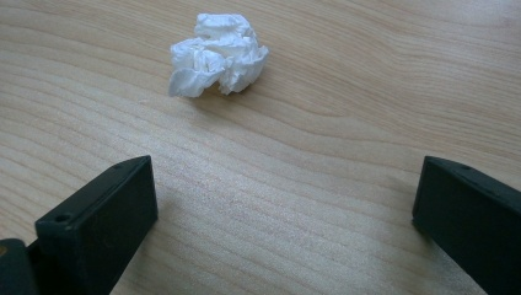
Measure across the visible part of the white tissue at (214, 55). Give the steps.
Actual size ≈ 3.6 cm
Opposite edges: (172, 54), (266, 57)
Size in the image = sqrt((266 - 172)^2 + (57 - 54)^2) = 94 px
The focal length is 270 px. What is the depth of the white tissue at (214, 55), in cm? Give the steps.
Depth = focal length * actual size / size in the image = 270 * 3.6 / 94 = 10.3 cm
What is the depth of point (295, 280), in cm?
8.8
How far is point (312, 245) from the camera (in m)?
0.09
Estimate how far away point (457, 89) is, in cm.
12.1
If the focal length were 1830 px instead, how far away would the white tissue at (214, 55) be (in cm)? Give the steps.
Depth = focal length * actual size / size in the image = 1830 * 3.6 / 94 = 70.1 cm
